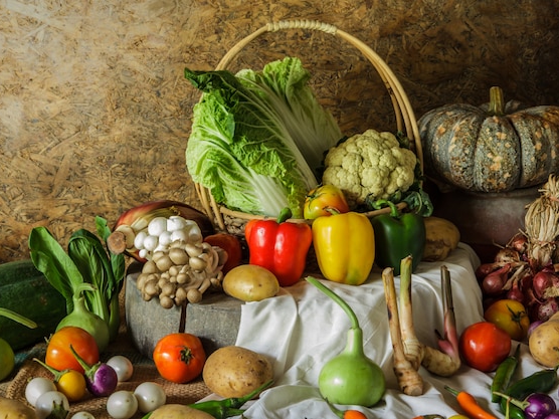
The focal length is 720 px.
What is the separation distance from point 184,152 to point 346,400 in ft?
6.56

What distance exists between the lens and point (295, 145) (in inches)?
128

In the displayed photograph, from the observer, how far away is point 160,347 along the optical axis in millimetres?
2660

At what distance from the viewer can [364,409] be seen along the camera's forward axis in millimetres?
2344

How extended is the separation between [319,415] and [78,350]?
93 centimetres

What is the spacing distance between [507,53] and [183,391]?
264cm

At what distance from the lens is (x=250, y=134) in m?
3.07

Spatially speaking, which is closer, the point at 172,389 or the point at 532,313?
the point at 172,389

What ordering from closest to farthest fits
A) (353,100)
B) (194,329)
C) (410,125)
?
(194,329) < (410,125) < (353,100)

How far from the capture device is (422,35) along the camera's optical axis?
156 inches

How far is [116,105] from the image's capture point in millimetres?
3841

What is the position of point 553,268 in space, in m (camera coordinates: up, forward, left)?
(-0.26, 3.17, -1.20)

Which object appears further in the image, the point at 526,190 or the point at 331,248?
the point at 526,190

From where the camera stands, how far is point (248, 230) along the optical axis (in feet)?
9.80

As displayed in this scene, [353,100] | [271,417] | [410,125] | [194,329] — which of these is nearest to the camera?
[271,417]

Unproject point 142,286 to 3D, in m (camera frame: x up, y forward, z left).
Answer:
(-0.30, 2.77, 0.53)

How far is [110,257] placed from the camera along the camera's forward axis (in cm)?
323

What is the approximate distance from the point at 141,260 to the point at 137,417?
86cm

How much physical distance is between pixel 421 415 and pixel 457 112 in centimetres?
172

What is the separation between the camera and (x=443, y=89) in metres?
4.07

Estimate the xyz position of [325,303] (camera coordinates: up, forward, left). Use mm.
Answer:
(-354, 2704, -171)

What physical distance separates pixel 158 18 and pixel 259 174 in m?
1.19

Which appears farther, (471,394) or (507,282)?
(507,282)
